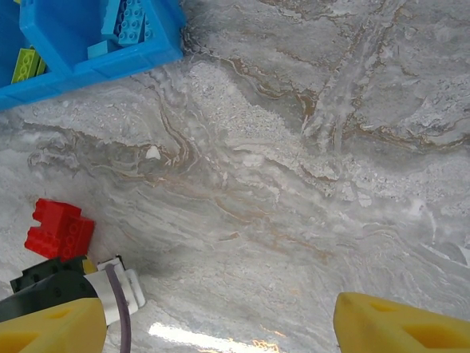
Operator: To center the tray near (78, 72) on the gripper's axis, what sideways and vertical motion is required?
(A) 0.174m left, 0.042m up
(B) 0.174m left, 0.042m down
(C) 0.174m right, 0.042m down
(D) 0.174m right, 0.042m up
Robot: (A)
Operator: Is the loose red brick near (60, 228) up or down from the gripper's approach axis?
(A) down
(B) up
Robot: (A)
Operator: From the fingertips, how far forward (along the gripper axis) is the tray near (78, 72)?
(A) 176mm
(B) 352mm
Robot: (B)
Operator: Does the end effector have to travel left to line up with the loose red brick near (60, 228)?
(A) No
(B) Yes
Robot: (B)
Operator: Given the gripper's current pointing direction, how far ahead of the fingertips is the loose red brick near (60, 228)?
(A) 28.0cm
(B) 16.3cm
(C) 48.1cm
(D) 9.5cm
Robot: (A)
